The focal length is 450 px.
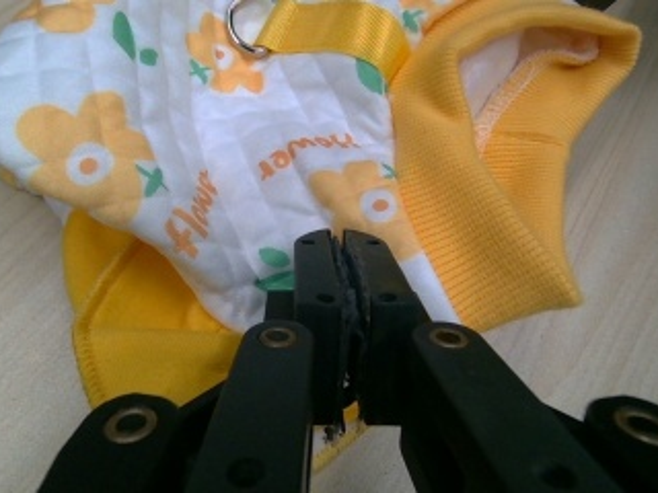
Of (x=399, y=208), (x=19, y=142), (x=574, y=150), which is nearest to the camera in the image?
(x=19, y=142)

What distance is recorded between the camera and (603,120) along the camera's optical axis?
0.611 ft

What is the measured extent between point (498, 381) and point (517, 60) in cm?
10.6

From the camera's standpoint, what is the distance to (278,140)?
11.0 cm

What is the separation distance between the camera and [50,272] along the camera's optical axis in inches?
4.96

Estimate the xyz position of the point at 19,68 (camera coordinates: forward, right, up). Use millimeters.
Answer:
(85, -62, 36)

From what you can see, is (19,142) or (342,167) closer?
(19,142)

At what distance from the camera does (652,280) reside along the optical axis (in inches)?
6.17

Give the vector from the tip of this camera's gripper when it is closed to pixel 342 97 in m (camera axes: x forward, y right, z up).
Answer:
(0.001, 0.002, 0.046)

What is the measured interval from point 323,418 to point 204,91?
8.4cm

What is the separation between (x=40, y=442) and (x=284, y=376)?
0.287 feet

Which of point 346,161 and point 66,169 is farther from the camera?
point 346,161

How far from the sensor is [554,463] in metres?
0.049

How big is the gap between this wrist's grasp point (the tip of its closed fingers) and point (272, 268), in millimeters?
20

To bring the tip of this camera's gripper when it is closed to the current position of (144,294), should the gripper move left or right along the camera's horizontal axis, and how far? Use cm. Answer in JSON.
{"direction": "left", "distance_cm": 4.4}

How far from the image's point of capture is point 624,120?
188 millimetres

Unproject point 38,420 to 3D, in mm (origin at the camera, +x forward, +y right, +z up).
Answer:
(110, -75, -45)

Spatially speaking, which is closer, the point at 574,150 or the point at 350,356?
the point at 350,356

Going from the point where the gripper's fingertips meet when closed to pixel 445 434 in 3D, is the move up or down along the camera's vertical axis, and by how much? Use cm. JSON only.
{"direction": "down", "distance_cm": 1.7}

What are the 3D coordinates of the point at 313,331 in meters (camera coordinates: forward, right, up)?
(0.077, -0.003, -0.015)

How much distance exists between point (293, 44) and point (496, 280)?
0.084 metres

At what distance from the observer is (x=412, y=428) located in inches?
2.88

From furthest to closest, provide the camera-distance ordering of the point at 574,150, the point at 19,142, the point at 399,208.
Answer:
the point at 574,150
the point at 399,208
the point at 19,142

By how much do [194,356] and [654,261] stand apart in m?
0.157

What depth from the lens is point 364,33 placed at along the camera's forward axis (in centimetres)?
11.5

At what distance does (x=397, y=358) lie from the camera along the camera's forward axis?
77 millimetres

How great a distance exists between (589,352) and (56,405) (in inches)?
6.07
